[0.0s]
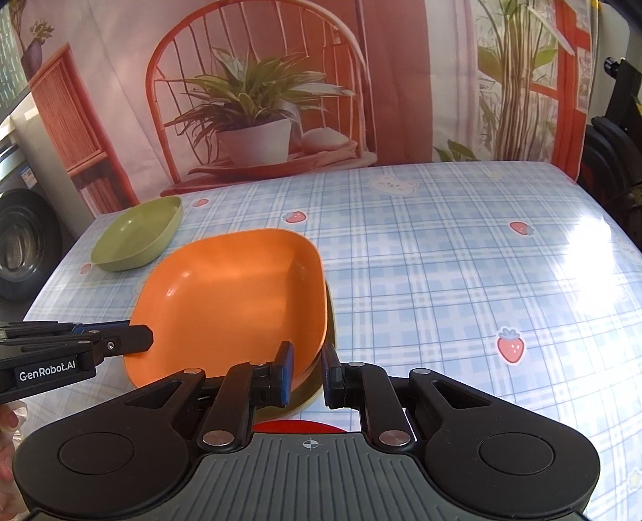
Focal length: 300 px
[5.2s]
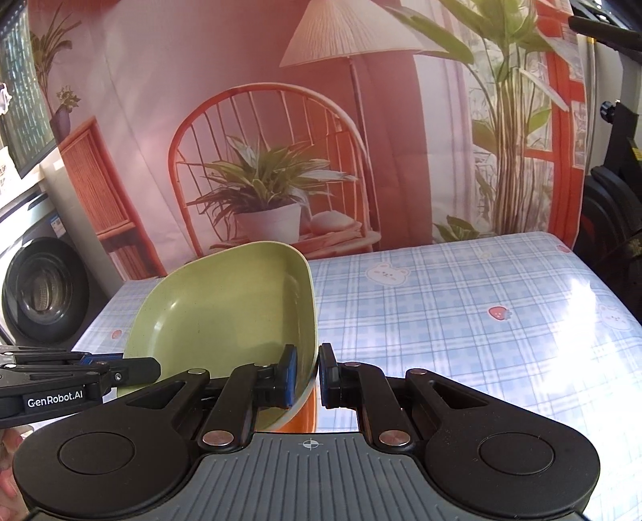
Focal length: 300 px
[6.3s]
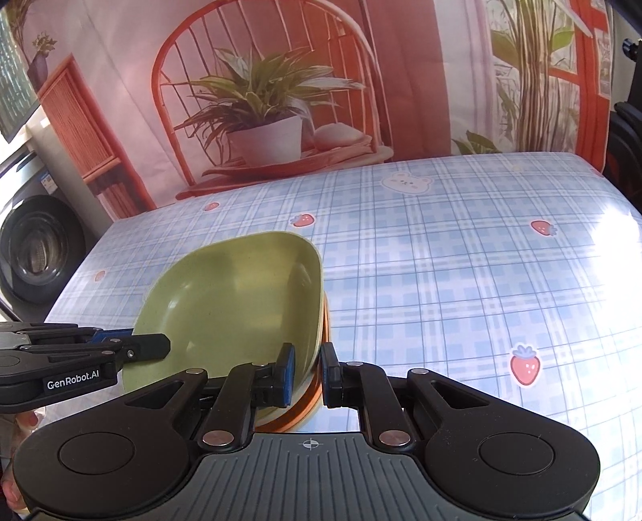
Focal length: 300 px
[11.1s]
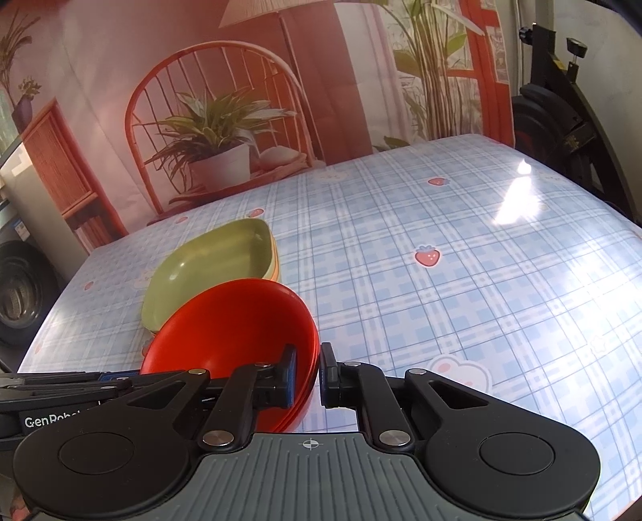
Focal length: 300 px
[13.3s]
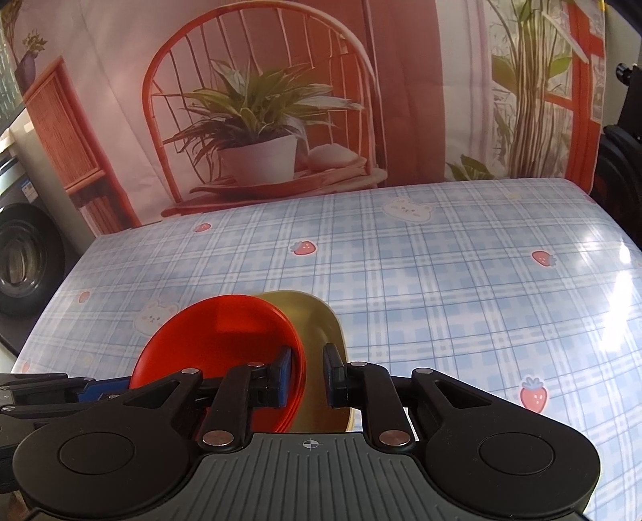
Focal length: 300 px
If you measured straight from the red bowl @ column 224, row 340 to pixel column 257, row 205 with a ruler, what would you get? Looks like 317 millimeters.
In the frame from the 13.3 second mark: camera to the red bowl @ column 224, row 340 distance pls It's roughly 180 millimeters from the lens.
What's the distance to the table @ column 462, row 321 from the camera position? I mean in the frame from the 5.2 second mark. The depth is 332 millimeters.
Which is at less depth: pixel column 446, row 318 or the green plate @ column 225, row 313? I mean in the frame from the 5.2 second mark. The green plate @ column 225, row 313 is nearer the lens.
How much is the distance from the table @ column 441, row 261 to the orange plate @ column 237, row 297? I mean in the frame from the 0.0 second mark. That's roughly 192 millimeters.
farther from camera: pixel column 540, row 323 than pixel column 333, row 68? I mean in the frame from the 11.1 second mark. No.
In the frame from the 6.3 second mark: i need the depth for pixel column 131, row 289 366 millimeters from the camera.
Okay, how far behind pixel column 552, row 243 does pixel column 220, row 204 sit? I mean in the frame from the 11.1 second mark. Around 308 millimeters deeper.
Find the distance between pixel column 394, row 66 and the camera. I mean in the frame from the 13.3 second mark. Approximately 370 millimeters.
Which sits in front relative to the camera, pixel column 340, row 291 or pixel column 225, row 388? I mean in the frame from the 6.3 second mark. The nearer one is pixel column 225, row 388.
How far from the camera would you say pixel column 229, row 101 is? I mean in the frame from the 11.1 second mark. Roughly 530 millimeters from the viewpoint.
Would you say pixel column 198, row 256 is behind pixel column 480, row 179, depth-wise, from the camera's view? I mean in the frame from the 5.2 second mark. Yes.
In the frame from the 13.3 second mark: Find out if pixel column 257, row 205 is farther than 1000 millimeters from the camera No.
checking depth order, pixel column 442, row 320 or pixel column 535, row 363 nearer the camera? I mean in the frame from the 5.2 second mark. Pixel column 535, row 363 is the nearer one.
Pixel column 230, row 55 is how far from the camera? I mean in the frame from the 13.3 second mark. Around 366 millimeters.
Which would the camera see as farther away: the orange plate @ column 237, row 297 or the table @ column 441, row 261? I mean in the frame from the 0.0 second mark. The table is the more distant one.
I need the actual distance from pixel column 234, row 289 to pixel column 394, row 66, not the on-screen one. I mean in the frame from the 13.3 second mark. Close to 412 millimeters.
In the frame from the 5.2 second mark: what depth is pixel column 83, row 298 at I'd estimate 1178 millimeters.
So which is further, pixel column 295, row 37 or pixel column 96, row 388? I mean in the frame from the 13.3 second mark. Pixel column 295, row 37, by depth.
